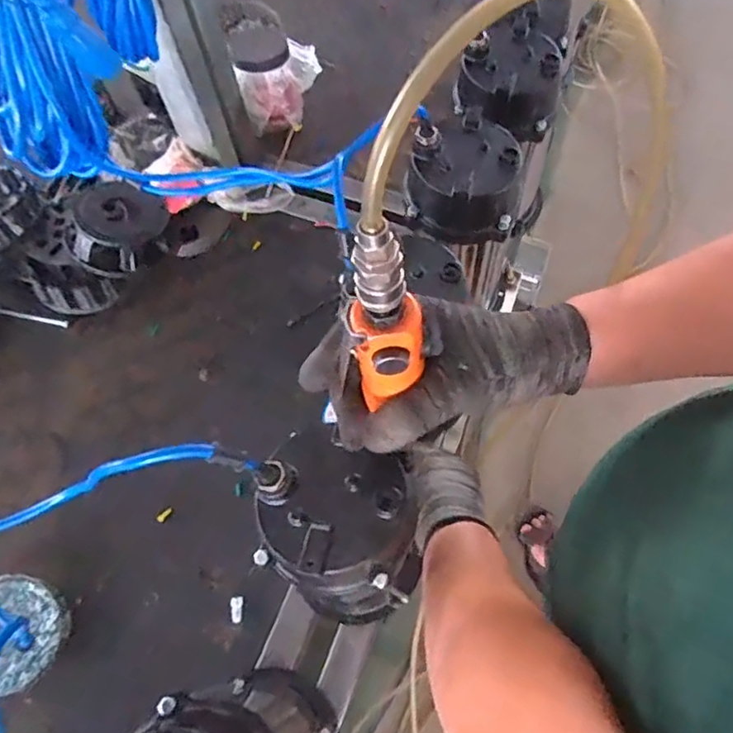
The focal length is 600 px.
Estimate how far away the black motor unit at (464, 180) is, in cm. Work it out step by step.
Edge pixels: (461, 116), (461, 244)
Physical size ≈ 13.2 cm
Size in the image = 244 - 116 = 128 px
Depth = focal length · physical size / size in the image = 600 · 13.2 / 128 = 61.9 cm
